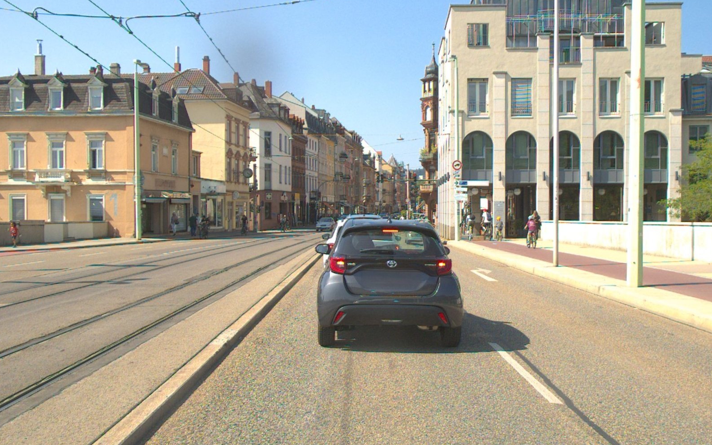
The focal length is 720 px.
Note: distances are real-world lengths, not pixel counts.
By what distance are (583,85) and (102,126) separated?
106 ft

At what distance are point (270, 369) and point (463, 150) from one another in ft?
144

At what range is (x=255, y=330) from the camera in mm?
9814

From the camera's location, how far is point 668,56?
46.3 metres

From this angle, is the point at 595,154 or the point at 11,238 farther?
the point at 595,154

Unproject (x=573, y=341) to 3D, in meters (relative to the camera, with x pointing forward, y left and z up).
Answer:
(9.12, -2.77, -1.45)

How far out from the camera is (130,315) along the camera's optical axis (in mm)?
10863

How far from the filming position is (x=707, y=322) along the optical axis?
10.3 m

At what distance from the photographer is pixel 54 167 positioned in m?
51.0

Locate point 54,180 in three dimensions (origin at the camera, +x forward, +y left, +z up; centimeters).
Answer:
(4967, 2039, 271)

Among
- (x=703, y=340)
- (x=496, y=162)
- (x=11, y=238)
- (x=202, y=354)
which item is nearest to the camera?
(x=202, y=354)

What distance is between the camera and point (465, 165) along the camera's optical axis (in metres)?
47.6

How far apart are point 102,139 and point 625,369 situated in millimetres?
47617

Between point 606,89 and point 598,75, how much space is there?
1099mm

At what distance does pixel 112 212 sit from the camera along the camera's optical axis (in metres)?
50.1

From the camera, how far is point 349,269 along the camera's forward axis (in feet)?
27.3

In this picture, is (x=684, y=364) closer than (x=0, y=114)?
Yes

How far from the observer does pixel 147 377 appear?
663 cm

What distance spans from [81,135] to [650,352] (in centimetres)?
4787

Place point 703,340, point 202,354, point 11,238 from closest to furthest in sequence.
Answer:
point 202,354, point 703,340, point 11,238

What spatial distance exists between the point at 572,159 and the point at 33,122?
36.9 metres

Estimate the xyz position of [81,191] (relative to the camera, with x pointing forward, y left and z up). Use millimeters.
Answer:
(50325, 18852, 2055)

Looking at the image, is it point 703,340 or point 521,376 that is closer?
point 521,376
